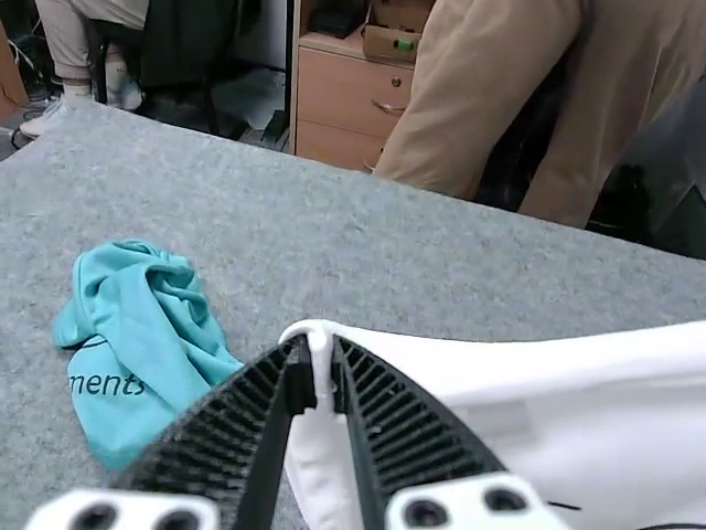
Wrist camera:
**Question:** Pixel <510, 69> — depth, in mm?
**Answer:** 670

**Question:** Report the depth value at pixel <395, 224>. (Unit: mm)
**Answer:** 544

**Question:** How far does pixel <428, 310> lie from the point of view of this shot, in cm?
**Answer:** 46.1

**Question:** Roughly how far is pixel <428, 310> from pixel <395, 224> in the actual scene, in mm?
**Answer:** 121

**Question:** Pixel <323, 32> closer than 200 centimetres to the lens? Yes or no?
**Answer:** yes

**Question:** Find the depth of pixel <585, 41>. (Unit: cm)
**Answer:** 70.6

